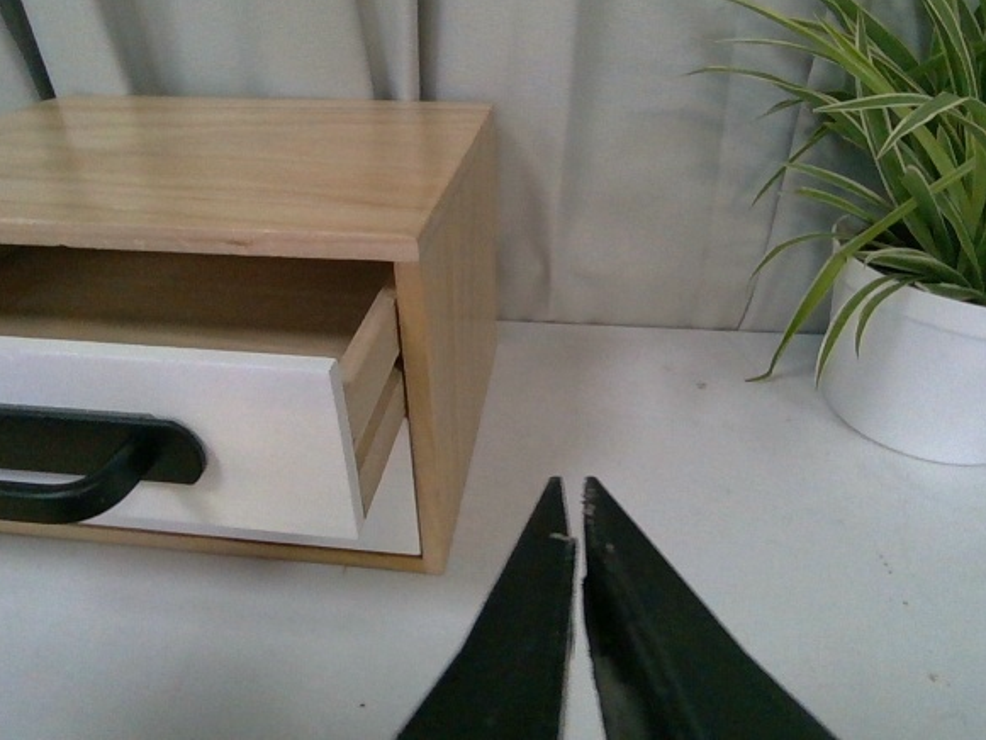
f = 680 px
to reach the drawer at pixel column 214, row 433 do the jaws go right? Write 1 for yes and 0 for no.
0
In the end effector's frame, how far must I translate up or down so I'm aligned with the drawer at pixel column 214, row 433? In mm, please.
78mm down
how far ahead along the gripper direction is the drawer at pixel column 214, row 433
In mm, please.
114mm
